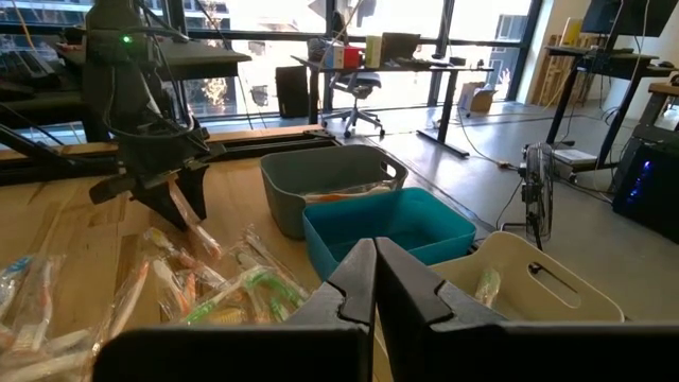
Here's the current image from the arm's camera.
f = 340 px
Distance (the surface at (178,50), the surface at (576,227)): 2.37 metres
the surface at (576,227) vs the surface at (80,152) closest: the surface at (80,152)
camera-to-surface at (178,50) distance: 1.08 metres
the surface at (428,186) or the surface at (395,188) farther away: the surface at (428,186)
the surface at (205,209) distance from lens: 0.51 metres
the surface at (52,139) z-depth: 0.72 metres
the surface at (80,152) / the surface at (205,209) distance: 0.37 metres
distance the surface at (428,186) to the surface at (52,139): 2.20 metres
